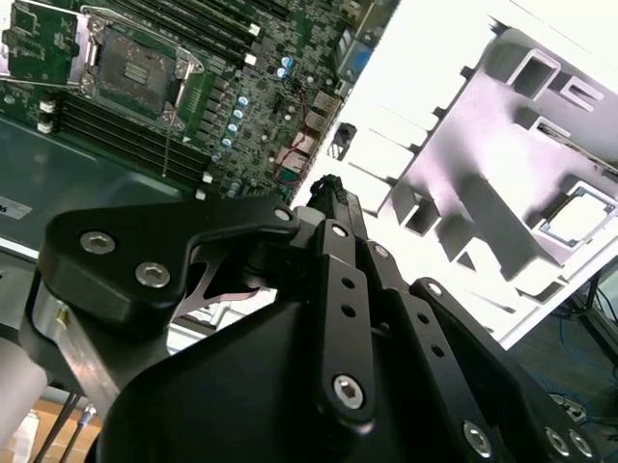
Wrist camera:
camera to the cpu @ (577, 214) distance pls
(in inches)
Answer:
Roughly 14.9 in.
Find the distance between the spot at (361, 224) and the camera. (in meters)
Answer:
Roughly 0.144 m.
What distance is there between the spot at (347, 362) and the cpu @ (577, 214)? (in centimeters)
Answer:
Roughly 40.5 cm.
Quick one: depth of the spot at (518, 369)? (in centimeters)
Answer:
Roughly 9.7 cm.
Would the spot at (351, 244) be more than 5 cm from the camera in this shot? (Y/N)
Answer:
Y.
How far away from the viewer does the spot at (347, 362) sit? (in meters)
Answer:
Roughly 0.071 m.
